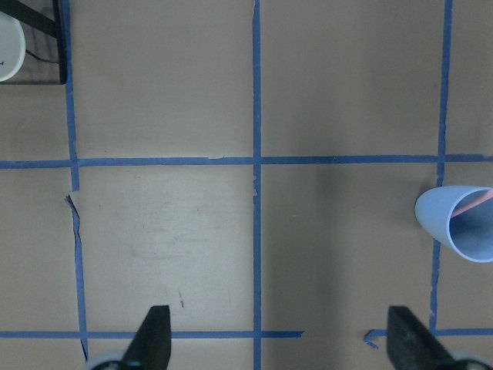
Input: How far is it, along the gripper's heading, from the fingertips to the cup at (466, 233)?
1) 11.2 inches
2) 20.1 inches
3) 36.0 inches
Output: 1
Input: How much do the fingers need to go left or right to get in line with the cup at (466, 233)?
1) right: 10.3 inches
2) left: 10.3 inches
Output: 1
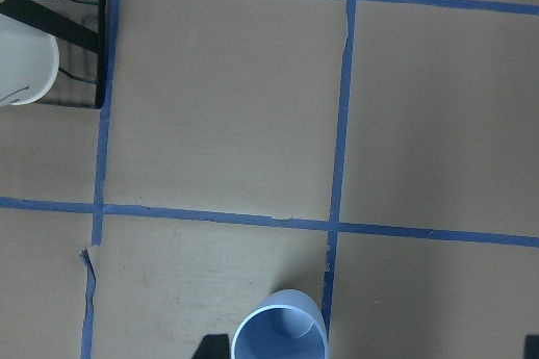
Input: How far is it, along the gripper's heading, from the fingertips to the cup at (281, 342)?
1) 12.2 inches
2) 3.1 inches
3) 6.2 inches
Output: 1
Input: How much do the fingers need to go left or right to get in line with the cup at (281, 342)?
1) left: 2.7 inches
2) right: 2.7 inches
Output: 1
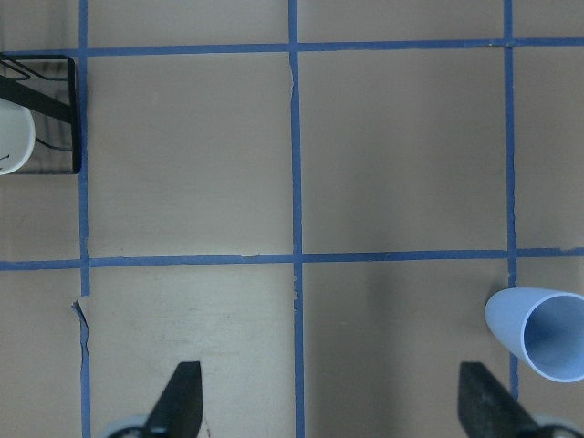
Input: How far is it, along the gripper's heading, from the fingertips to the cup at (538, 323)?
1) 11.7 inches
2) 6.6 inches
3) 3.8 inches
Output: 1
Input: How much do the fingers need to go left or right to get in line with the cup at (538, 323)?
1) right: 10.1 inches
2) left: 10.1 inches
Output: 1
